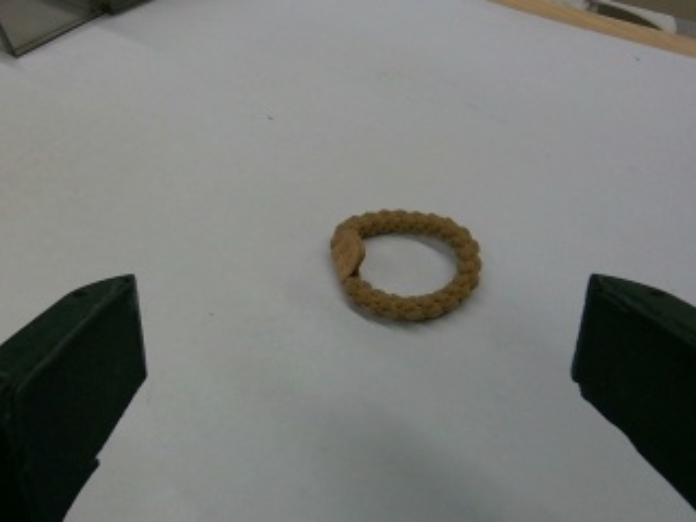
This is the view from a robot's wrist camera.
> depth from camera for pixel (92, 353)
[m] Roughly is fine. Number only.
0.07
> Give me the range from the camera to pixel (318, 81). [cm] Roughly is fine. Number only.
27
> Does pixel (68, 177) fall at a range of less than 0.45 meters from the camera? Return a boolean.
True
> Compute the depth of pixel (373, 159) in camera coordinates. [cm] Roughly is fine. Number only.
23
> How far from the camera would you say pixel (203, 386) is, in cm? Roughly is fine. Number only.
15
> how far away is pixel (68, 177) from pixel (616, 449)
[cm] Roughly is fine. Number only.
23
